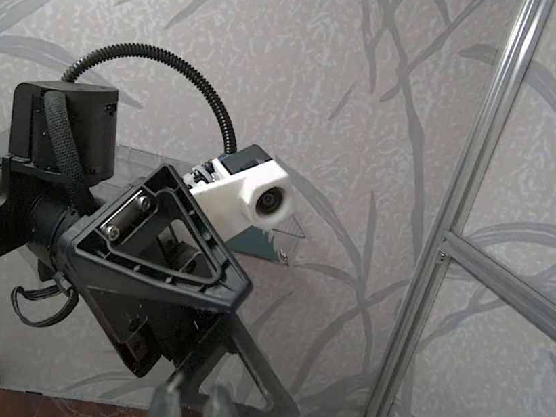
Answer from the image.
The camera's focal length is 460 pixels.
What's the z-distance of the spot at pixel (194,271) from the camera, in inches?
8.5in
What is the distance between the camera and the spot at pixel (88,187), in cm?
28.1cm
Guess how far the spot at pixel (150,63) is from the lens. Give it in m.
0.667m
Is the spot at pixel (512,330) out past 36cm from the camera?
yes
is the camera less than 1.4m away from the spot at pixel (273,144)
yes
